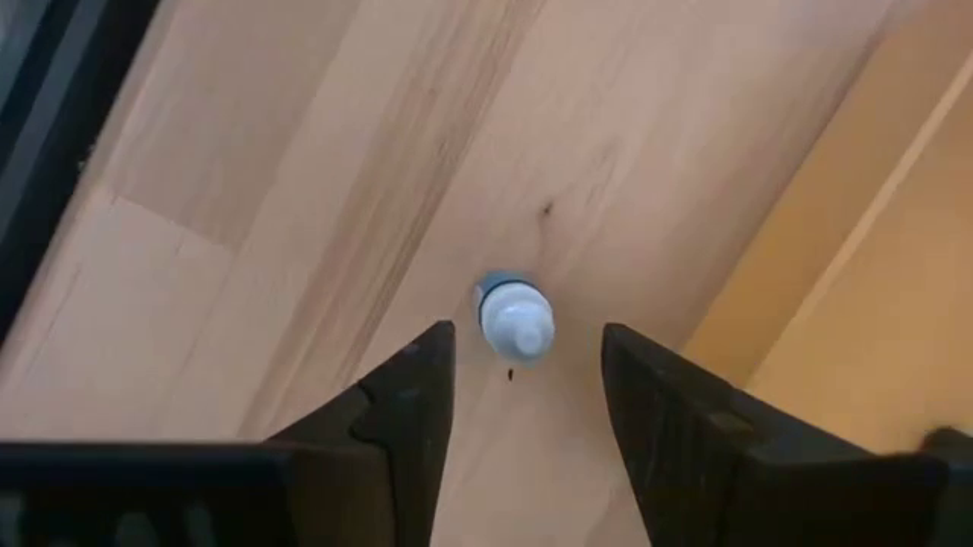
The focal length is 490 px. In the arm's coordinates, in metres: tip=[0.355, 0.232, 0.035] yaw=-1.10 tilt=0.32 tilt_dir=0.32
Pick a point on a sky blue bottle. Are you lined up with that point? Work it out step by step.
Sky blue bottle: pixel (514, 316)
Going straight down, the gripper lands at: (535, 357)
Gap right in the image ≈ -0.005 m
Gap up in the image ≈ 0.008 m
Image right, in the arm's axes = (cos(yaw), sin(yaw)) = (cos(-1.10), sin(-1.10)) = (0.454, -0.891)
Image up, in the arm's axes = (-sin(yaw), cos(yaw)) = (0.891, 0.454)
Move = gap right × image right + gap up × image up = -0.005 × (0.454, -0.891) + 0.008 × (0.891, 0.454) = (0.005, 0.008) m
New position = tip + move = (0.355, 0.232) + (0.005, 0.008) = (0.360, 0.240) m
Distance to move = √(0.005² + 0.008²) = 0.009 m
Lined up (within 0.02 m)? 0.009 < 0.02, so yes
